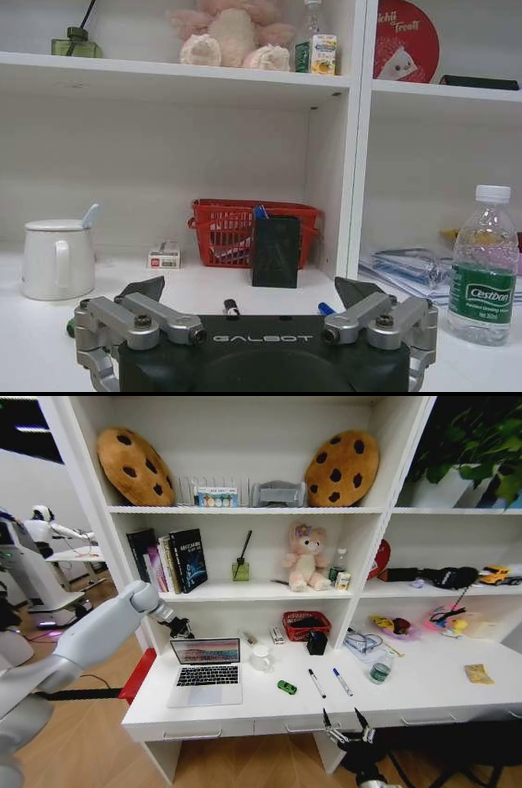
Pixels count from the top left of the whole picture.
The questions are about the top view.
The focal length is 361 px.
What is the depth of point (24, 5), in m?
0.748
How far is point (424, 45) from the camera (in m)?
0.741
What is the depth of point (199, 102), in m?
0.759
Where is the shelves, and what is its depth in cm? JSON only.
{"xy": [251, 287], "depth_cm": 54.7}
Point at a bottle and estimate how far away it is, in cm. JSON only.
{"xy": [483, 273], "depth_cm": 38.4}
